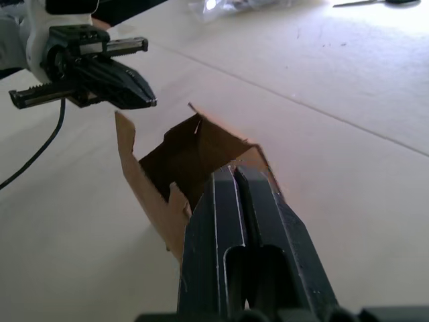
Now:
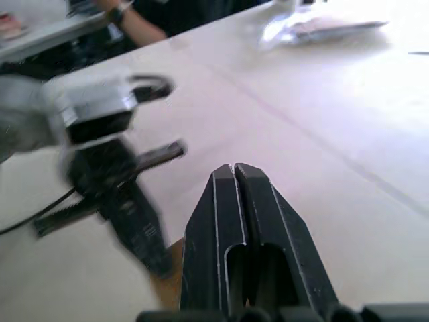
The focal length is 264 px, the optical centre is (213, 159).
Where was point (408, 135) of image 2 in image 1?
[338, 72]
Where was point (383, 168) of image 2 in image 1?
[319, 100]
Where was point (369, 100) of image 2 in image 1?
[304, 50]
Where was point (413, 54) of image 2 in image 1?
[338, 7]
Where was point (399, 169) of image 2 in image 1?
[332, 99]
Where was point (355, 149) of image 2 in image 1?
[295, 90]
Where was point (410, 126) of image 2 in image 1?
[339, 65]
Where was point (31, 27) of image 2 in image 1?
out of view
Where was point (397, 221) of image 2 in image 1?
[332, 137]
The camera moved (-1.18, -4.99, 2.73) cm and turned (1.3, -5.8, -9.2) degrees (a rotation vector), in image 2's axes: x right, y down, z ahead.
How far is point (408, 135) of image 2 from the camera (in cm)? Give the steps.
In image 1: (338, 72)
Lens distortion: small
Without the rotation = (338, 72) rotated by (-1.3, 5.8, 9.2) degrees = (384, 98)
Disparity in y = 98 - 135 = -37 px
Pixels from centre = 98 - 159 = -61 px
Depth = (focal length · move down - pixels from centre · move ahead) / disparity = (264 · (-4.99) - (-61) · 2.73) / (-37) = (-1317.36 - (-166.53)) / (-37) = -1150.83 / (-37) = 31.1 cm
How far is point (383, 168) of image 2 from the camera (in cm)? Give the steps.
In image 1: (319, 100)
Lens distortion: small
Without the rotation = (319, 100) rotated by (-1.3, 5.8, 9.2) degrees = (359, 124)
Disparity in y = 124 - 168 = -44 px
Pixels from centre = 124 - 159 = -35 px
Depth = (focal length · move down - pixels from centre · move ahead) / disparity = (264 · (-4.99) - (-35) · 2.73) / (-44) = (-1317.36 - (-95.55)) / (-44) = -1221.81 / (-44) = 27.8 cm
